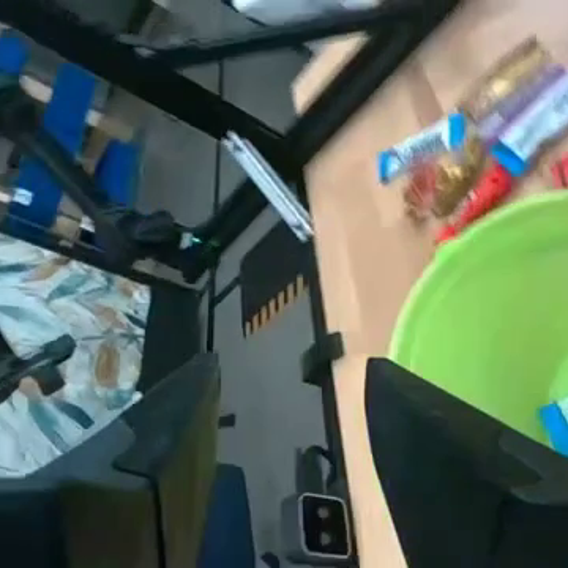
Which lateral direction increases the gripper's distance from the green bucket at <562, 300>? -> left
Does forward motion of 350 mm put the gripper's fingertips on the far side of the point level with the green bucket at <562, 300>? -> Yes
